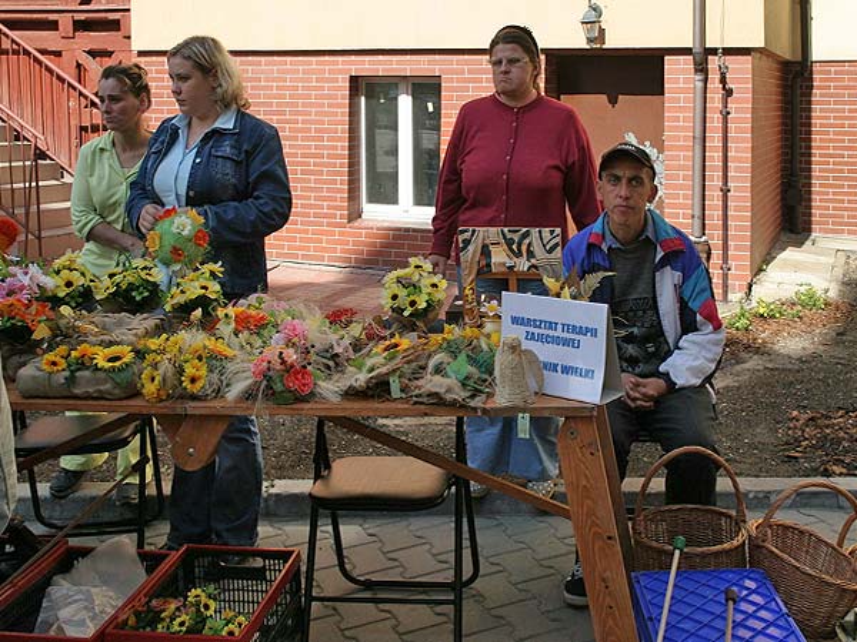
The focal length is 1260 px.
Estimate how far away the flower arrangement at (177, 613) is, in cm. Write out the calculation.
Edge pixels: (123, 619), (249, 618)
Actual size ≈ 34.6 cm
Size in the image = √((249 - 123)² + (619 - 618)²) = 126 px
Distance = focal length · actual size / size in the image = 1260 · 34.6 / 126 = 346.0 cm
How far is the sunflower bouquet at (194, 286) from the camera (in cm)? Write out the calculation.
Edge pixels: (164, 299), (225, 299)
Actual size ≈ 19.1 cm
Size in the image = 225 - 164 = 61 px
Distance = focal length · actual size / size in the image = 1260 · 19.1 / 61 = 394.5 cm
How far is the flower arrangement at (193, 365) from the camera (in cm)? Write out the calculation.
Edge pixels: (140, 362), (234, 362)
Actual size ≈ 26.3 cm
Size in the image = 234 - 140 = 94 px
Distance = focal length · actual size / size in the image = 1260 · 26.3 / 94 = 352.5 cm
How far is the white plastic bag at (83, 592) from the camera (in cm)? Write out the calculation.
Edge pixels: (130, 538), (38, 633)
Actual size ≈ 38.1 cm
Size in the image = √((130 - 38)² + (633 - 538)²) = 132 px
Distance = focal length · actual size / size in the image = 1260 · 38.1 / 132 = 363.7 cm
